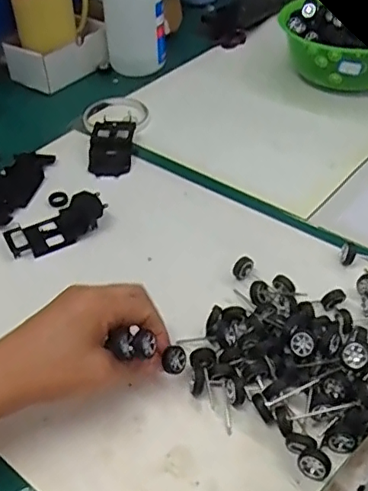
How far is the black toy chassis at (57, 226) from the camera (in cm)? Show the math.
Edges: (12, 255), (107, 204)
Real size ≈ 10.4 cm
Size in pixels = √((107 - 12)² + (255 - 204)²) = 108 px
Focal length ≈ 570 px
Depth = focal length × real size / size in pixels = 570 × 10.4 / 108 = 54.9 cm
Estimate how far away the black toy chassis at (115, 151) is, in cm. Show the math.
Edges: (112, 120), (112, 176)
Real size ≈ 6.2 cm
Size in pixels = 176 - 120 = 56 px
Depth = focal length × real size / size in pixels = 570 × 6.2 / 56 = 63.1 cm
